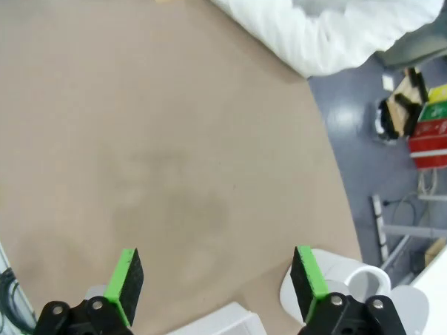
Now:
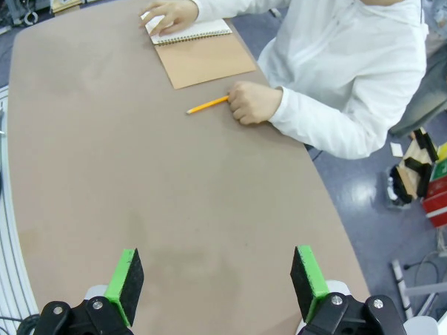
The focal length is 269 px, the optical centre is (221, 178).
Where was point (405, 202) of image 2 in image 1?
[391, 137]
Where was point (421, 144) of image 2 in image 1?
[413, 82]
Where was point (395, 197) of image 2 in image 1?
[382, 131]
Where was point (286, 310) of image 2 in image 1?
[274, 259]
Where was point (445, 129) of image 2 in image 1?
[439, 73]
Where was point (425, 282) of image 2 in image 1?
[402, 221]
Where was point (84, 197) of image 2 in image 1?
[49, 138]
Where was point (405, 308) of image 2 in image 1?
[381, 244]
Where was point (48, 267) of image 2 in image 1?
[16, 223]
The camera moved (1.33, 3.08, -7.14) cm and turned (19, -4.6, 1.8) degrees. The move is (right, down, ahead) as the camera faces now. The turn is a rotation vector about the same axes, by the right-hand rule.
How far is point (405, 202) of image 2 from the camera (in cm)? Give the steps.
Match in image 1: (391, 137)
Lens distortion: too large to triangulate
Estimated depth ≈ 157.0 cm
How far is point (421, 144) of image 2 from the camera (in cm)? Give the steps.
Match in image 1: (413, 82)
Lens distortion: too large to triangulate
Estimated depth ≈ 190.7 cm
